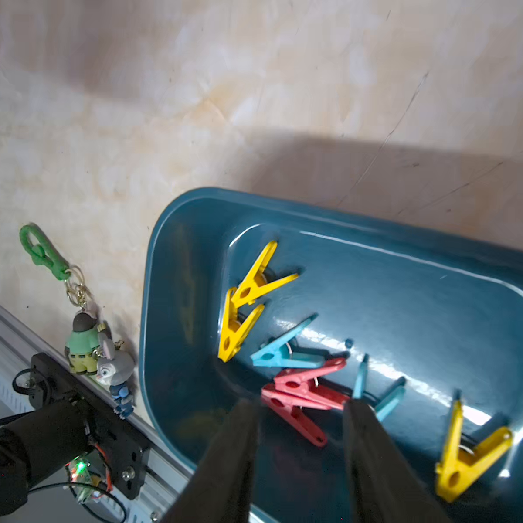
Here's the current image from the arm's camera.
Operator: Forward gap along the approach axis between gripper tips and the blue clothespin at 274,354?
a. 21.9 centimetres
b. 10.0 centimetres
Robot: b
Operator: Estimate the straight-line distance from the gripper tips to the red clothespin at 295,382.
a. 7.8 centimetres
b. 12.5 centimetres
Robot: b
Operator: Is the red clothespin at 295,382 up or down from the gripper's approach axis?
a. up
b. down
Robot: b
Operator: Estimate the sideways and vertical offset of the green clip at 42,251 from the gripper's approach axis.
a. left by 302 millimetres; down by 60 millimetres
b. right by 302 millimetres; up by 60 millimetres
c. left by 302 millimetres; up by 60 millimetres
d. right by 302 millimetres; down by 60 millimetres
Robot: a
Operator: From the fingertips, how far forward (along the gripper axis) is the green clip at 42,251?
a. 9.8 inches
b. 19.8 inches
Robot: a
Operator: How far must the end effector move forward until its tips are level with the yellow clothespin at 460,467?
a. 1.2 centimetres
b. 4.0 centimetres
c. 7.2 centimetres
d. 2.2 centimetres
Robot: b
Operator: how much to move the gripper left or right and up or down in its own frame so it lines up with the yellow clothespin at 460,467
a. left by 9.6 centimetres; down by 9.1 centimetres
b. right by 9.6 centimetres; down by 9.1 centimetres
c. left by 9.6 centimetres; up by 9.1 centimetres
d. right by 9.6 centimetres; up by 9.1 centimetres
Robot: b
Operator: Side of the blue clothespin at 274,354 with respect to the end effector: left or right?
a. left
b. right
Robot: a
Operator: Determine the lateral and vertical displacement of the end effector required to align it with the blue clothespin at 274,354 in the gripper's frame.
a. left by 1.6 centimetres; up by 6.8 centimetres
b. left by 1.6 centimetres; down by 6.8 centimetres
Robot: b
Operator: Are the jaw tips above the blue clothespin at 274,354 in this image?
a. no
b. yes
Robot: a
